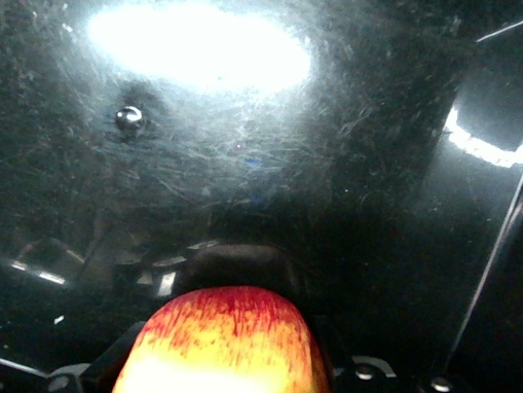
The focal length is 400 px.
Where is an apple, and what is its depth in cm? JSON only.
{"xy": [227, 356], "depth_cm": 10.5}
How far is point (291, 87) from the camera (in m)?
0.15
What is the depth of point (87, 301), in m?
0.16
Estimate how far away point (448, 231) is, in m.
0.15
